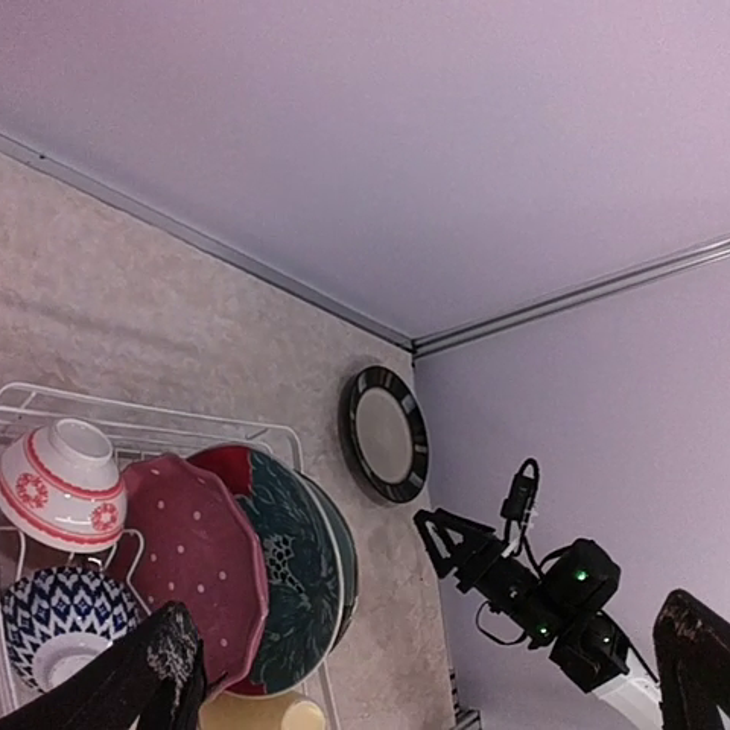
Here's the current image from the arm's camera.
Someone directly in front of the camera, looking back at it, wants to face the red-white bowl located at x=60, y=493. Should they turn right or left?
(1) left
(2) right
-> 2
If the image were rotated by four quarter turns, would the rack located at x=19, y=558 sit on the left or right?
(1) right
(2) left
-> 2
